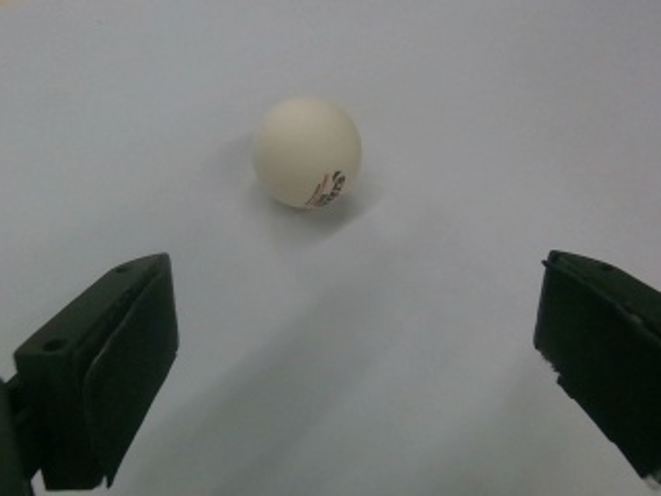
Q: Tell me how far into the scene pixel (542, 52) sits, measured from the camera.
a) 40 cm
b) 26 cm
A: b) 26 cm
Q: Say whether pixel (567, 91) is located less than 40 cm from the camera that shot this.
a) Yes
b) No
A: a) Yes
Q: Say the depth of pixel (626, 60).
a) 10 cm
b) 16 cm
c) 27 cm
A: c) 27 cm
